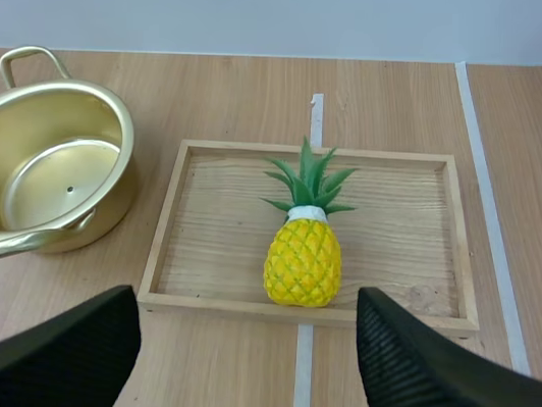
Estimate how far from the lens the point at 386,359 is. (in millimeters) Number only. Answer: 88
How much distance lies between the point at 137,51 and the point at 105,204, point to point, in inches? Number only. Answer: 9.8
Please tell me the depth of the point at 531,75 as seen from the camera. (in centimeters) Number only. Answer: 42.8
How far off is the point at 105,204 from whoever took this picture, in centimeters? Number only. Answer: 32.9
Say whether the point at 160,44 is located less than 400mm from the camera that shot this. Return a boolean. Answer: false
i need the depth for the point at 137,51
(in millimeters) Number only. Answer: 489
